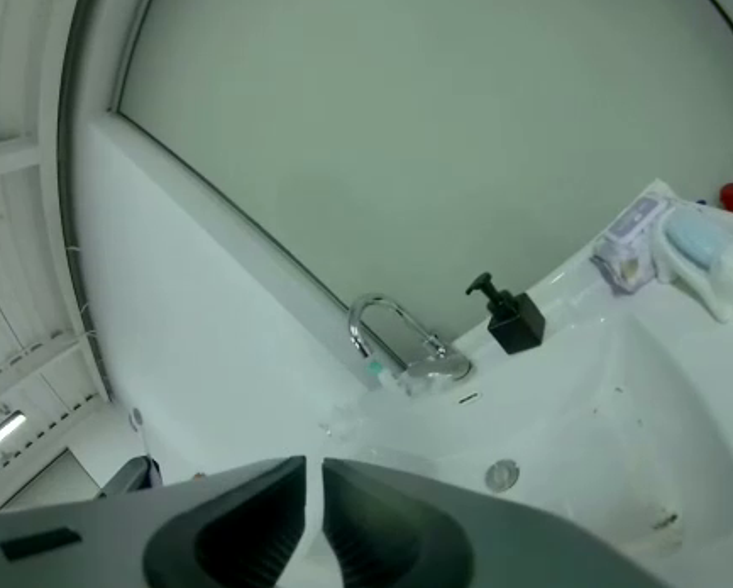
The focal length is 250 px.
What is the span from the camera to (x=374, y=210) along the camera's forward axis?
26.42 inches

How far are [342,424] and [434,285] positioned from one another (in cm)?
45.4

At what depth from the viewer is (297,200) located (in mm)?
723

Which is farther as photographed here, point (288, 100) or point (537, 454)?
point (288, 100)

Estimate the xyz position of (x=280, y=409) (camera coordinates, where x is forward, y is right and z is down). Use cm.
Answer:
(88.3, -32.7, 44.4)

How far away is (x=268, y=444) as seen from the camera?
3.513 ft

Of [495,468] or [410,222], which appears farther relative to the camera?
[410,222]

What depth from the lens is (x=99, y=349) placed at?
1888 millimetres

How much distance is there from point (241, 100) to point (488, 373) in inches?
37.47

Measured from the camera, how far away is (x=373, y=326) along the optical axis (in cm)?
79.7

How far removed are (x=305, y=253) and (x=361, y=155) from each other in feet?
1.07

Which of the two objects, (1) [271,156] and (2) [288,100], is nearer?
(2) [288,100]

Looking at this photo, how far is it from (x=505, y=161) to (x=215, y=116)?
841 millimetres

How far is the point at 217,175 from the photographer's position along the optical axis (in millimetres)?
763

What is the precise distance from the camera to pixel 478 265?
641 mm

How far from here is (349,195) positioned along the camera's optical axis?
2.215 ft

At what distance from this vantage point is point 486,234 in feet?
2.00

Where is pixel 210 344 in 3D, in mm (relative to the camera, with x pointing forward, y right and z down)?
(883, -616, 191)

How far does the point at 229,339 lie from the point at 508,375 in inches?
33.16

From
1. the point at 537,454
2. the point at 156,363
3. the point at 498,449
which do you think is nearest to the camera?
the point at 537,454

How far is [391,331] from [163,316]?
1.02 m

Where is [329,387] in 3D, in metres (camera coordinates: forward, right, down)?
(0.726, -0.108, 0.278)

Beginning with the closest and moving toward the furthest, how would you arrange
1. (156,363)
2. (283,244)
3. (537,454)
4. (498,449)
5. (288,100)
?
(537,454), (498,449), (288,100), (283,244), (156,363)
